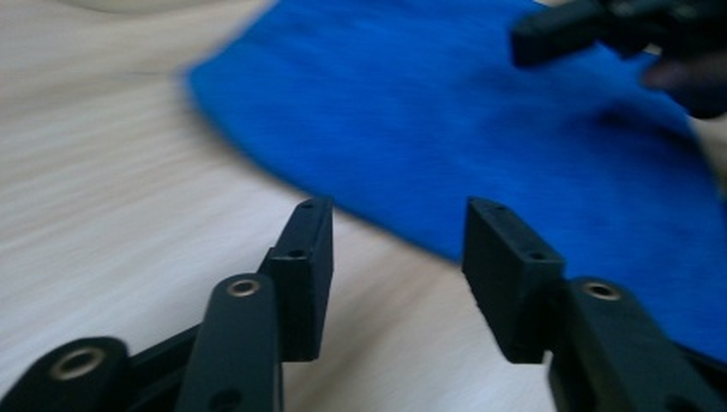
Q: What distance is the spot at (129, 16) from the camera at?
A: approx. 18.5 centimeters
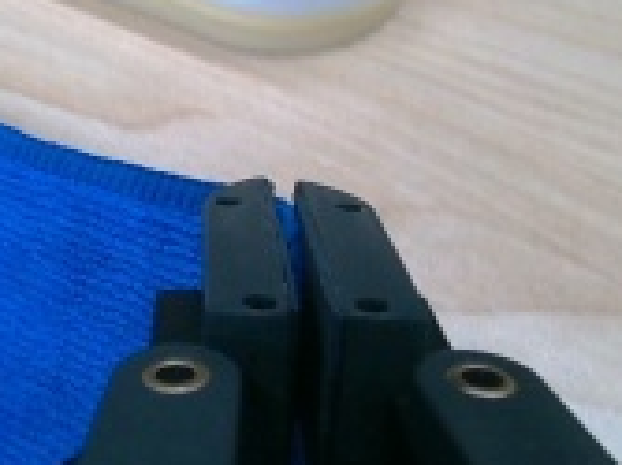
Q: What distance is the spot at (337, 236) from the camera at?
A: approx. 9.3 centimeters
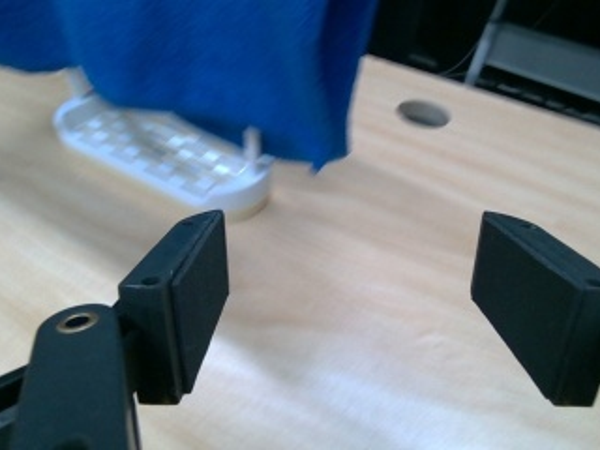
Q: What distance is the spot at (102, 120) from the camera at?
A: approx. 30.9 centimeters
